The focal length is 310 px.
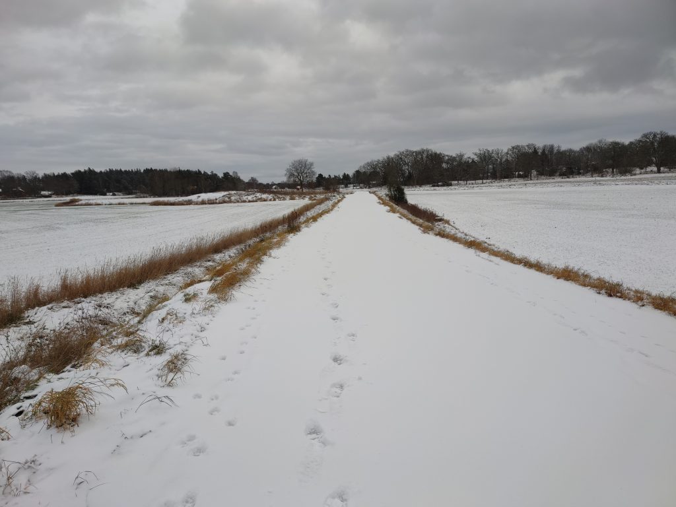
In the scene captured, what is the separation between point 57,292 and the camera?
877 cm

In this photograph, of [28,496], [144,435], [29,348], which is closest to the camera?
[28,496]

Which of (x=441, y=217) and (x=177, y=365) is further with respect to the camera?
(x=441, y=217)

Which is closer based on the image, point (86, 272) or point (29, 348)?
point (29, 348)

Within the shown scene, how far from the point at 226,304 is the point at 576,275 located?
10409mm

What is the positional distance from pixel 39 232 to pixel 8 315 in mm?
23854

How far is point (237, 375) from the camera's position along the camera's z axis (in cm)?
464

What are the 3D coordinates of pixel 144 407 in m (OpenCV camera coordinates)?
(-2.38, 1.90, 3.80)

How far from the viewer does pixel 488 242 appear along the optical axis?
56.6ft

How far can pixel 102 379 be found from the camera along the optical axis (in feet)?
14.0

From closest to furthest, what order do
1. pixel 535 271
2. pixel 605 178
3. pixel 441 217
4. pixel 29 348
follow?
pixel 29 348 < pixel 535 271 < pixel 441 217 < pixel 605 178

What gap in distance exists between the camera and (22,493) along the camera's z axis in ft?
8.66

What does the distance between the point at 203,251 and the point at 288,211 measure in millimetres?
23532

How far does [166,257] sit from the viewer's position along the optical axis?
12320 mm

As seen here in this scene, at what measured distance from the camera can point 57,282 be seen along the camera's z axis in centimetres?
1041

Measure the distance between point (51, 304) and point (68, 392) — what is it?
21.4ft

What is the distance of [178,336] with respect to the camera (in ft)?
18.6

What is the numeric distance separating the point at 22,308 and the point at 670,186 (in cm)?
6396

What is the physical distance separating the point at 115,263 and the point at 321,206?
30373 mm

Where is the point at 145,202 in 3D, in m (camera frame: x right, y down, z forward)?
(-40.62, -10.80, 65.00)

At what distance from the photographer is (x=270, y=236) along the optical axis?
1867 cm

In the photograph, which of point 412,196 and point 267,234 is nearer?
point 267,234

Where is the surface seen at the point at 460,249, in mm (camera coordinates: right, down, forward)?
(5574, -195, 14016)
